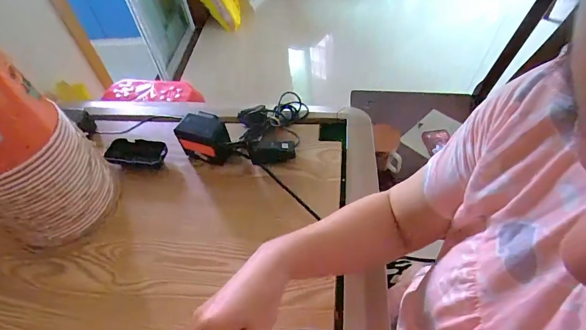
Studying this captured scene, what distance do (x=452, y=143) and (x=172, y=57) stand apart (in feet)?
7.606

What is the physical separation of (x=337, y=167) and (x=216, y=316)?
36.3 centimetres

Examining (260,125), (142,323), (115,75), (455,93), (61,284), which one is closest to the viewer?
(142,323)

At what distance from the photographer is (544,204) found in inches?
10.35

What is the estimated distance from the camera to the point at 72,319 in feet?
1.564

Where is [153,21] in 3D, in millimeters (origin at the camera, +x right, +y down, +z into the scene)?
(-813, -832, 2076)

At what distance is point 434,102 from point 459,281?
1049 mm

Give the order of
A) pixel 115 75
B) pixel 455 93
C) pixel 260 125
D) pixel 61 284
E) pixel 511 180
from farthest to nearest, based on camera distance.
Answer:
pixel 115 75
pixel 455 93
pixel 260 125
pixel 61 284
pixel 511 180

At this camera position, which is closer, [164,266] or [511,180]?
[511,180]

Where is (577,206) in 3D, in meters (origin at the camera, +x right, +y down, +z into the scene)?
(0.190, 0.027, 0.238)

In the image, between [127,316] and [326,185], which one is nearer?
[127,316]

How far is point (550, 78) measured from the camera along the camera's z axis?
269 mm

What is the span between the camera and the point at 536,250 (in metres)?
0.258

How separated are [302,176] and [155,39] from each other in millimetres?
1939

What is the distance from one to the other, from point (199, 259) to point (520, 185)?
0.412 meters

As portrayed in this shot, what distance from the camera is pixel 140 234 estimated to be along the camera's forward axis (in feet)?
1.808

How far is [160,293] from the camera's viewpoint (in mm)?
490

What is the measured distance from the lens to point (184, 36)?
2.203 metres

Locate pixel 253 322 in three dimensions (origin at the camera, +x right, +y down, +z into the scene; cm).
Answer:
(-3.4, 13.3, 30.2)

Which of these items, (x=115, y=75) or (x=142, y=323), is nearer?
(x=142, y=323)

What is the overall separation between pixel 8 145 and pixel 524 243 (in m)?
0.554

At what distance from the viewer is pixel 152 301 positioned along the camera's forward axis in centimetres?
48.3

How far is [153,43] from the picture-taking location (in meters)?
2.196
